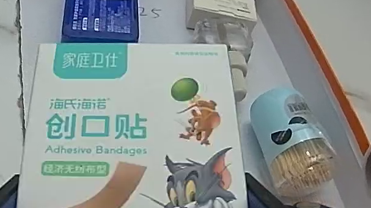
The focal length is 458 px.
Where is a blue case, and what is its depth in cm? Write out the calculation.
Position in the image: (101, 5)
Endpoints: (65, 3), (137, 3)
Span in the image = 137 − 65 = 72 px
Actual span ≈ 5.8 cm
Distance = focal length × actual span / span in the image = 458 × 5.8 / 72 = 36.9 cm
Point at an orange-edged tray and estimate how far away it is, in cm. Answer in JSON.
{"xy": [306, 36], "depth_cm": 35.7}
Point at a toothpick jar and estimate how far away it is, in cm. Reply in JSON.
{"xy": [294, 138], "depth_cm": 29.1}
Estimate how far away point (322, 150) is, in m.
0.285
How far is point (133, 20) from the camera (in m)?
0.348
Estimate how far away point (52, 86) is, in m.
0.150
